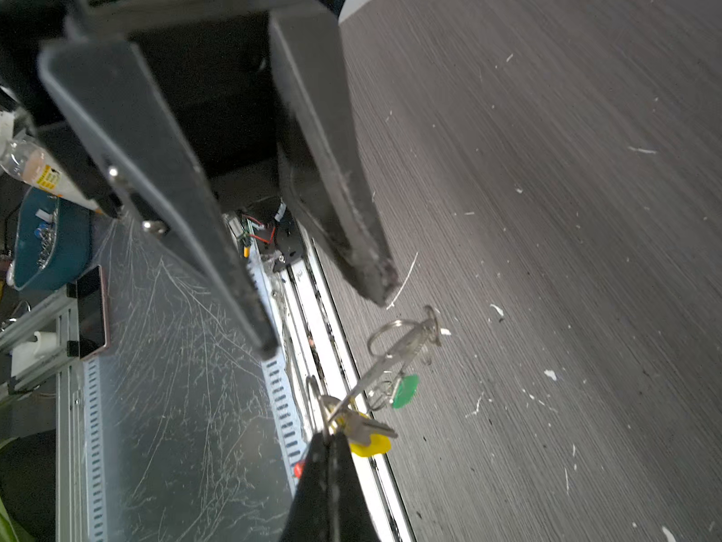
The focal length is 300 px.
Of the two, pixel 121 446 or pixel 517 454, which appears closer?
pixel 517 454

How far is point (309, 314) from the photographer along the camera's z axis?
0.418m

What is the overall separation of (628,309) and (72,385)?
2.755 feet

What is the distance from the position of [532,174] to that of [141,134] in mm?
407

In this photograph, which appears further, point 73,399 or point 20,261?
point 20,261

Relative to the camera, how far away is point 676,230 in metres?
0.331

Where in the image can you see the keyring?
(388, 359)

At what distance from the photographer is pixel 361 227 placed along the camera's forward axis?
84mm

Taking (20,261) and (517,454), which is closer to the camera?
(517,454)

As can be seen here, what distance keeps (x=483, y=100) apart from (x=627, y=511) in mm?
429

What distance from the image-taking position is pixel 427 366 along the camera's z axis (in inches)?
14.23

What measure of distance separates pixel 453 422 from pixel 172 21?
0.374 metres

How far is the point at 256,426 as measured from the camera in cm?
39.6

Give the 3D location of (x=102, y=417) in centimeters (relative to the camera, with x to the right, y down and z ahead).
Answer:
(-44.8, 23.8, 47.6)

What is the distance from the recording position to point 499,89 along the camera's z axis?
0.416m

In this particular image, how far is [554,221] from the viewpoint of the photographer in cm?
36.2

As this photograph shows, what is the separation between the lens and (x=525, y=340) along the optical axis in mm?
342

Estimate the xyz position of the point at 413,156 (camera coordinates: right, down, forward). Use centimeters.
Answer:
(6.9, -14.7, 42.9)
